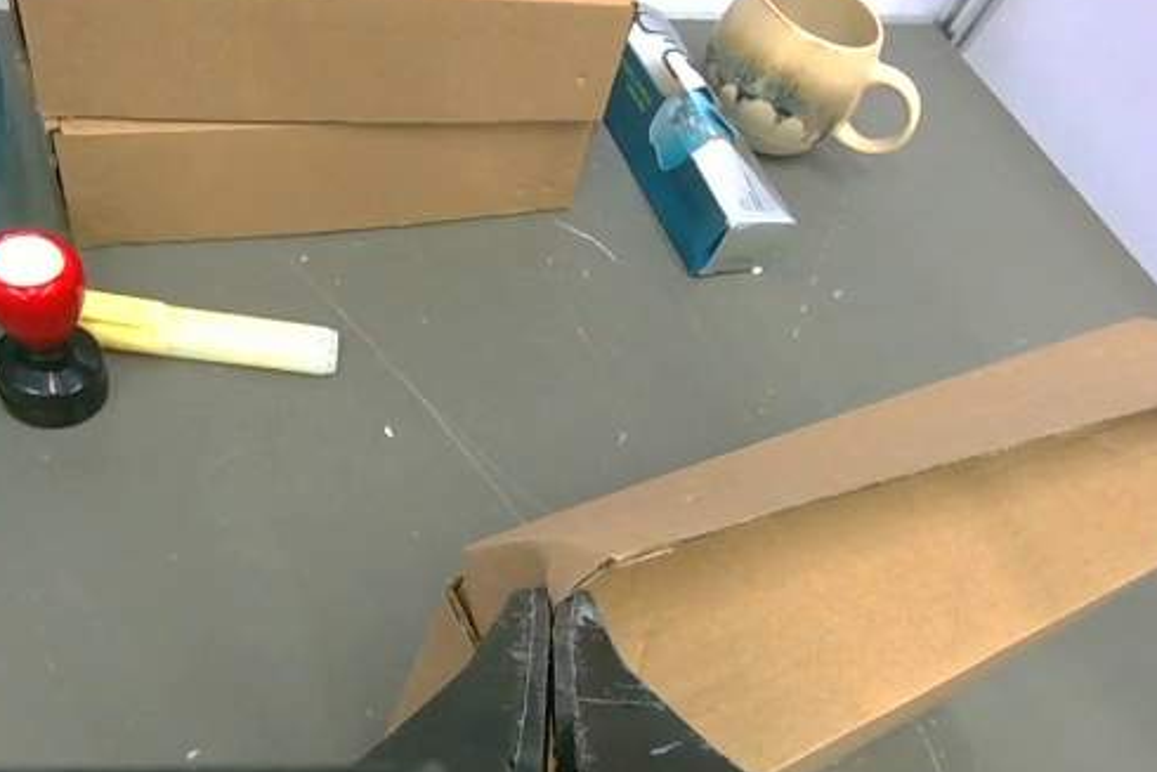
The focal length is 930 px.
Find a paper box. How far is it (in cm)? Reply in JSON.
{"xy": [806, 586], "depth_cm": 20.4}
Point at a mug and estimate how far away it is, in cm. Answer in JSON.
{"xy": [789, 62], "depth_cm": 53.5}
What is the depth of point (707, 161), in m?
0.52
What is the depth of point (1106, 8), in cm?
72.0
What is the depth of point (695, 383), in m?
0.48
